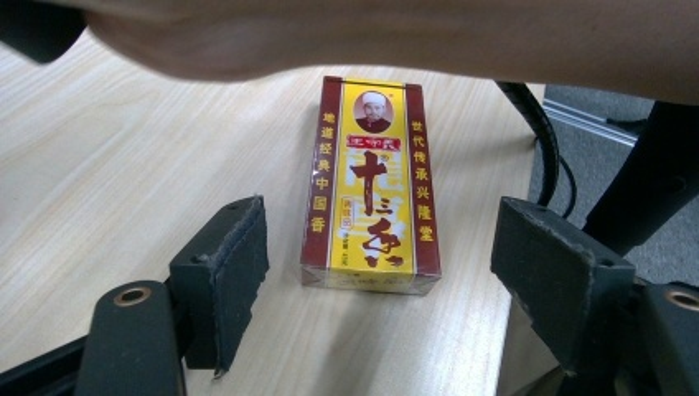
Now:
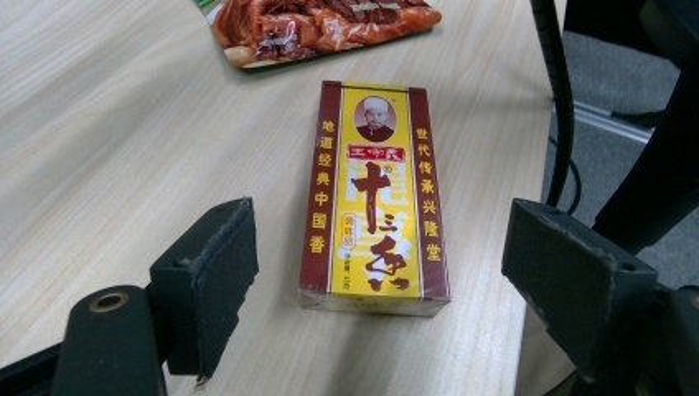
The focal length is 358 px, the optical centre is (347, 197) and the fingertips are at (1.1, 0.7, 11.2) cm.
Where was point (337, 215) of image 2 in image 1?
[336, 198]
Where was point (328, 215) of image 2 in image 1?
[329, 198]
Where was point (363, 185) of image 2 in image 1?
[361, 172]
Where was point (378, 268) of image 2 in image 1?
[374, 246]
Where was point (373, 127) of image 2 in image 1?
[371, 120]
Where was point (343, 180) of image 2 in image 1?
[343, 167]
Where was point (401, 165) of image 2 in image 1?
[397, 155]
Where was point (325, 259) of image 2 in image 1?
[325, 238]
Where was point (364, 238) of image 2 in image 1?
[361, 219]
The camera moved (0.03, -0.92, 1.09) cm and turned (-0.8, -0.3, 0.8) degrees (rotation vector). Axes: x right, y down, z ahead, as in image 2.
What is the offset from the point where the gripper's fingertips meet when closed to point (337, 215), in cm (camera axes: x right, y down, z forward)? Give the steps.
Match in image 1: (336, 198)
Lens distortion: small
Without the rotation = (336, 198) rotated by (0.8, 0.3, -0.8) degrees = (338, 193)
Parallax in y = 193 − 215 = -22 px
Pixels from centre = 193 − 197 = -4 px
Depth = (focal length × move down − pixels from centre × move ahead) / parallax = (358 × (-0.92) − (-4) × 1.09) / (-22) = (-329.36 − (-4.36)) / (-22) = -325 / (-22) = 14.8 cm
Right of the camera = (x − centre x) × depth / focal length = (337 − 347) × 14.8 / 358 = -0.4 cm
Down from the camera = (y − centre y) × depth / focal length = (215 − 197) × 14.8 / 358 = 0.7 cm
From the fingertips = (right, down, depth) − fingertips = (-0.4, 0.7, 14.8) − (1.1, 0.7, 11.2) = (-1.5, 0.0, 3.6) cm
Is that point where the fingertips would close? no
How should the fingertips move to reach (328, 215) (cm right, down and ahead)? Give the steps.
Match in image 1: (329, 198)
Lens distortion: small
Without the rotation = (329, 198) rotated by (0.8, 0.3, -0.8) degrees = (331, 193)
Parallax in y = 193 − 215 = -22 px
Pixels from centre = 193 − 197 = -4 px
Depth = (focal length × move down − pixels from centre × move ahead) / parallax = (358 × (-0.92) − (-4) × 1.09) / (-22) = (-329.36 − (-4.36)) / (-22) = -325 / (-22) = 14.8 cm
Right of the camera = (x − centre x) × depth / focal length = (328 − 347) × 14.8 / 358 = -0.8 cm
Down from the camera = (y − centre y) × depth / focal length = (215 − 197) × 14.8 / 358 = 0.7 cm
From the fingertips = (right, down, depth) − fingertips = (-0.8, 0.7, 14.8) − (1.1, 0.7, 11.2) = (-1.9, 0.0, 3.6) cm
Is that point where the fingertips would close? no
